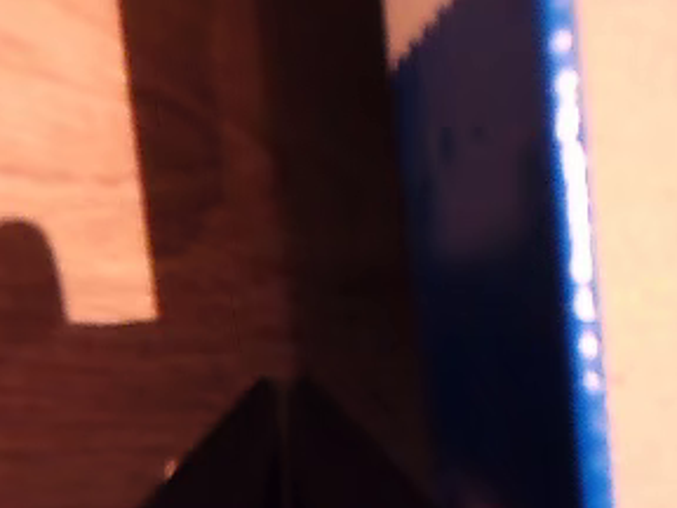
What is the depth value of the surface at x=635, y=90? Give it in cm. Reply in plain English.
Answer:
The estimated depth of the surface at x=635, y=90 from the camera is 16.0 centimetres.
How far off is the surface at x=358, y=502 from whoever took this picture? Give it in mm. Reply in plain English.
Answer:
The surface at x=358, y=502 appears at a camera distance of 99 millimetres.
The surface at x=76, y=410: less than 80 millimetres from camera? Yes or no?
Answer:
No.
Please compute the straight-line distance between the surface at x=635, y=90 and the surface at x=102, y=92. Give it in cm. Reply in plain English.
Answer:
From the surface at x=635, y=90 to the surface at x=102, y=92 it is 7.8 centimetres.
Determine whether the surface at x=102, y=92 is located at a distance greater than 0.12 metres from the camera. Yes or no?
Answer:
Yes.
